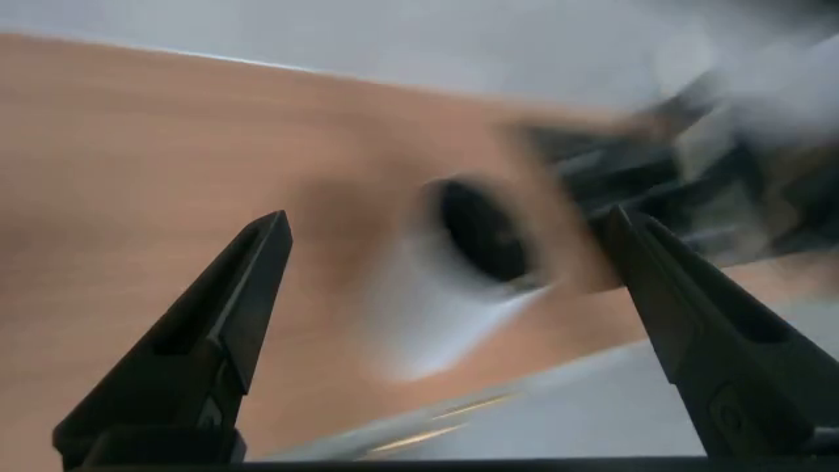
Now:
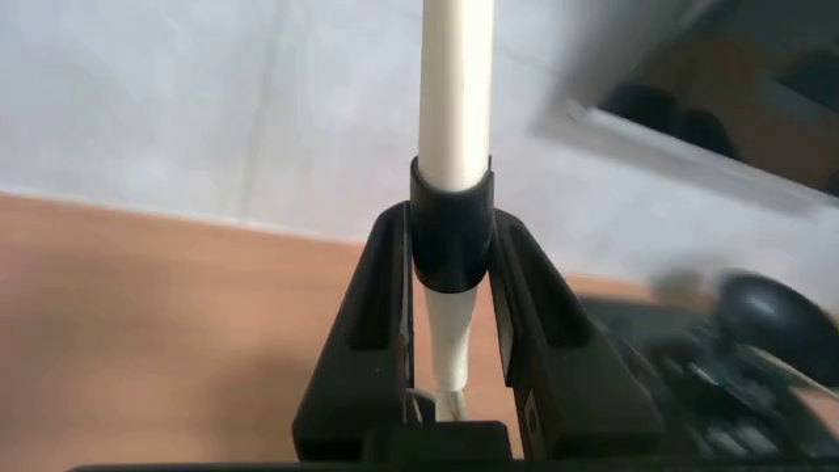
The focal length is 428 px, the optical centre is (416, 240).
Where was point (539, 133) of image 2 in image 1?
out of view
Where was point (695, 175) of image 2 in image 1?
out of view
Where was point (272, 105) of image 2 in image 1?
out of view
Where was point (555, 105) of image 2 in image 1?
out of view
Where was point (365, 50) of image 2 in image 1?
out of view
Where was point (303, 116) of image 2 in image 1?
out of view
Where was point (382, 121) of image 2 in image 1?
out of view
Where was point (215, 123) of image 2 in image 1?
out of view
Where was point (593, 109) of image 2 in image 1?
out of view
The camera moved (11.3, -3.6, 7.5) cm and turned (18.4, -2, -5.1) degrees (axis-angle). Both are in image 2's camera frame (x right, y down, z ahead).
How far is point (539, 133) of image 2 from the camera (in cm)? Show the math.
In image 1: out of view, so can't triangulate
Depth by eye ≈ 75.8 cm
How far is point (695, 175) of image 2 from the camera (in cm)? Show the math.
In image 1: out of view, so can't triangulate
Depth by eye ≈ 85.5 cm
